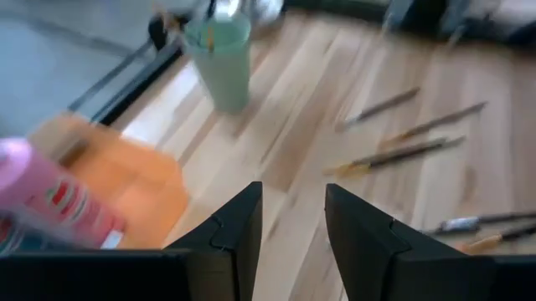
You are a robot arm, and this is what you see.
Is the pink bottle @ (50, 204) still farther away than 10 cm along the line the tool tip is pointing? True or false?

false

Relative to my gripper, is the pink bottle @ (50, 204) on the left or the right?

left

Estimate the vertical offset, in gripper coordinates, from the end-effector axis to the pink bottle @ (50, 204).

5.1 cm down

